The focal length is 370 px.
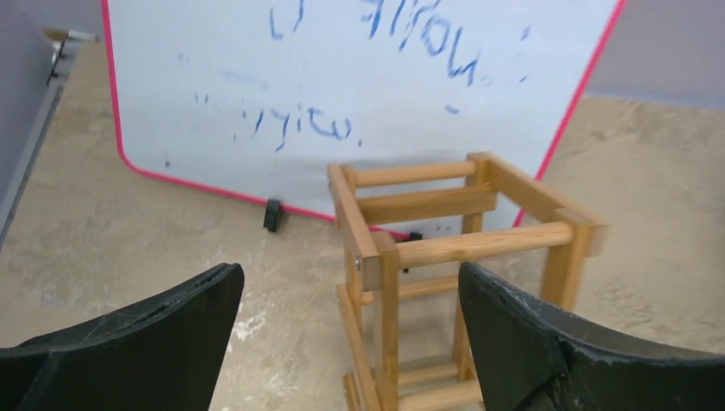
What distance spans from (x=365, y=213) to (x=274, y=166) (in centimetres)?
15.4

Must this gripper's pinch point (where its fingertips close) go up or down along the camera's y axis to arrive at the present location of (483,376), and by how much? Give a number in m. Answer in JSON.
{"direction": "down", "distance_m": 0.029}

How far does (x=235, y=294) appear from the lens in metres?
0.140

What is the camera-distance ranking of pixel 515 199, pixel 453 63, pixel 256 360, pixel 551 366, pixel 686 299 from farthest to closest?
pixel 686 299 → pixel 256 360 → pixel 453 63 → pixel 515 199 → pixel 551 366

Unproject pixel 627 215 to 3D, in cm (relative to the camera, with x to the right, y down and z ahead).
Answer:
(34.1, 0.8, 47.8)

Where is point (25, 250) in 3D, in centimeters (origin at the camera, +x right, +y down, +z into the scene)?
(-34.2, 4.1, 36.3)

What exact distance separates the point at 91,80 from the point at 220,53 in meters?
0.235

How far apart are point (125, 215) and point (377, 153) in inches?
10.91

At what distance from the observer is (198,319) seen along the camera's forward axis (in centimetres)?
11.0

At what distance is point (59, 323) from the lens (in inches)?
13.54

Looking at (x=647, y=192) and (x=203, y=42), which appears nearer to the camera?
(x=203, y=42)

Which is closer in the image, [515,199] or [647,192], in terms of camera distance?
[515,199]

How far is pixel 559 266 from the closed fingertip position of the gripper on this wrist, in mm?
125

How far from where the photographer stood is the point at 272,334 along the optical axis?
14.46 inches

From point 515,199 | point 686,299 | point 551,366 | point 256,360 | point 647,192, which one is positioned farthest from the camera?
point 647,192

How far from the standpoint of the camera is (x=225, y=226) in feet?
1.310

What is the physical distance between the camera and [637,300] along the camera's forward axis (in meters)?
0.435

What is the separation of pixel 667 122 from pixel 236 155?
61.6 centimetres

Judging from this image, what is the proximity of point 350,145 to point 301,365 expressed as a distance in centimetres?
22.0

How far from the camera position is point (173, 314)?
0.310 ft

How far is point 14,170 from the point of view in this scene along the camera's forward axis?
39.4cm

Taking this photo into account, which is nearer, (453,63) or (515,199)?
(515,199)

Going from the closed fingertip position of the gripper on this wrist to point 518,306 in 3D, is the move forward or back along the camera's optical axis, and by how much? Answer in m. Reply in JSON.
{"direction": "back", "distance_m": 0.052}

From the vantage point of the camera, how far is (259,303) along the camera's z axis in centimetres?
37.6

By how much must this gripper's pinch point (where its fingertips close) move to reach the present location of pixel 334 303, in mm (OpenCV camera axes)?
(-27, 74, 238)

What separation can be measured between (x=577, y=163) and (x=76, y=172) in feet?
2.011

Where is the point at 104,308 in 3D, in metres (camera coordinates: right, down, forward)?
(-0.256, 0.097, 0.354)
